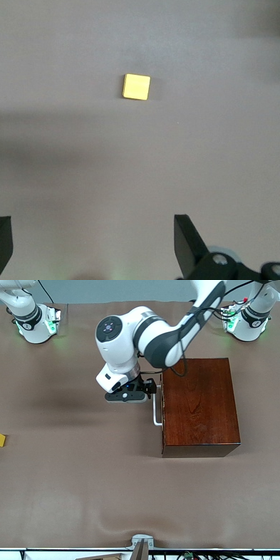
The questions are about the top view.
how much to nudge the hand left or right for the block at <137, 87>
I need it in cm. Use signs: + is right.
+7.0
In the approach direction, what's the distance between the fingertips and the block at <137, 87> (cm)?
42.9
